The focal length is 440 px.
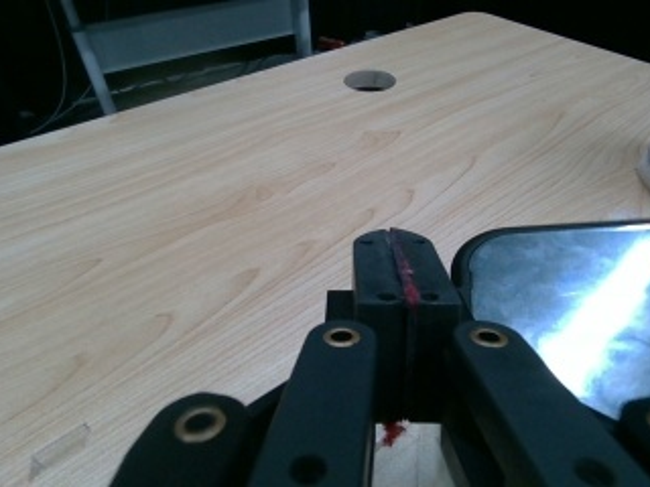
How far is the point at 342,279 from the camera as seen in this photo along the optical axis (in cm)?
23.7

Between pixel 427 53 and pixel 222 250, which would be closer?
pixel 222 250

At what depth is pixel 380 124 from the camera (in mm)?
355

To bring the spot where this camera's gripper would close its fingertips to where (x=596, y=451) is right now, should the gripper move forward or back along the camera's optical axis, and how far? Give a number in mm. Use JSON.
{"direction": "back", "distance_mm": 64}

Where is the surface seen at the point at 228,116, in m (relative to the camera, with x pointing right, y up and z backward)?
(-0.080, 0.106, -0.372)

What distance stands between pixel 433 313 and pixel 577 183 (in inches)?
10.46

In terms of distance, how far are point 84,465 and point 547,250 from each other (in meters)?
0.185

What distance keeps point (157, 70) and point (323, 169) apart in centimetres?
143.2

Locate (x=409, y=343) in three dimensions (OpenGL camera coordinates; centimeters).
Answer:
(1.6, -1.8, -8.0)

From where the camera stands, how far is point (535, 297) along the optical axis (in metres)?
0.104

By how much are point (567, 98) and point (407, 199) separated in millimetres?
214

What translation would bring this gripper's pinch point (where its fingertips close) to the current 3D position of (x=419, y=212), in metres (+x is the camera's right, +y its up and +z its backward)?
(0.045, 0.026, -0.164)

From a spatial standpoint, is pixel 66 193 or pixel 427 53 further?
pixel 427 53

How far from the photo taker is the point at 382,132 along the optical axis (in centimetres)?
34.6

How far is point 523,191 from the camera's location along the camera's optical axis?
0.937 ft

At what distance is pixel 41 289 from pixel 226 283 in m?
0.099

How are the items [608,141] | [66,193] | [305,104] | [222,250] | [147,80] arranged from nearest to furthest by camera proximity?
[222,250] < [66,193] < [608,141] < [305,104] < [147,80]

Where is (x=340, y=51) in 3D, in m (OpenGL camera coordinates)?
(0.017, 0.207, -0.471)

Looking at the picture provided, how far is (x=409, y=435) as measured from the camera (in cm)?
17.6

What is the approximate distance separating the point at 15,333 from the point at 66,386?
47mm

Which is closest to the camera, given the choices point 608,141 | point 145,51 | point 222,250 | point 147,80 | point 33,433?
point 33,433

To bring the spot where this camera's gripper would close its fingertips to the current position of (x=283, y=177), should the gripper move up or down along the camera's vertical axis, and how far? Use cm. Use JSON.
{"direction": "up", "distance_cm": 5.2}

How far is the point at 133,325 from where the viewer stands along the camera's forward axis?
0.221 metres

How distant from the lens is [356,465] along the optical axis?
0.047 m

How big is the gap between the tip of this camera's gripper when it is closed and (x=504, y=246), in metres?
0.040

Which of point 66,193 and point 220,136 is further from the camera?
point 220,136

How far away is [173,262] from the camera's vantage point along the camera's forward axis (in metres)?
0.252
